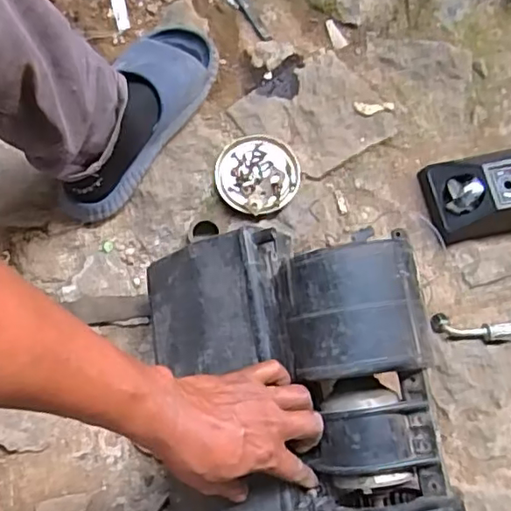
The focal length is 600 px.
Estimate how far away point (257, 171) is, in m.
0.767
